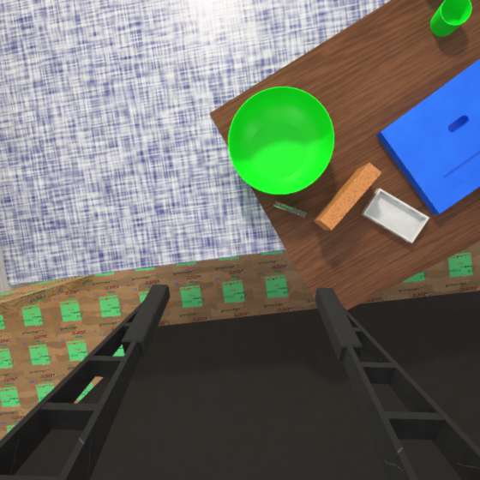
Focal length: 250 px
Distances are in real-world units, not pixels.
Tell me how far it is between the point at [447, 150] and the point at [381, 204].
Approximately 13.5 centimetres.
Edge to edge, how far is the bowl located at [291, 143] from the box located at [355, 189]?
Approximately 4.8 centimetres.
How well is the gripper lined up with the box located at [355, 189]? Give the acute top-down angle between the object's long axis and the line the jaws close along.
Approximately 51°.
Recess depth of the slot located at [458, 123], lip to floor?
Approximately 1.1 centimetres.
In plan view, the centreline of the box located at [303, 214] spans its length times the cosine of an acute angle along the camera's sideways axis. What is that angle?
Approximately 21°.
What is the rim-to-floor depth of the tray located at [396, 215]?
Approximately 0.8 centimetres.
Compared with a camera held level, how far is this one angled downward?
Approximately 85°.
